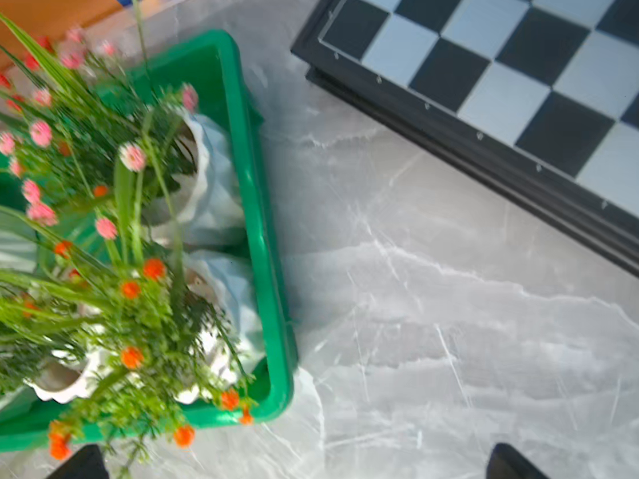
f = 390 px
Getting the fingertips onto the black-and-grey chessboard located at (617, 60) requires moving 17 centimeters to the right, 8 centimeters up and 16 centimeters forward.
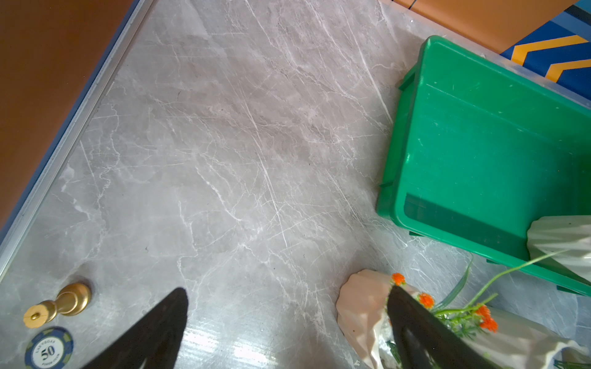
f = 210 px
Getting the fingertips onto the blue poker chip requires moving 24 centimeters to the left, 14 centimeters down and 5 centimeters forward.
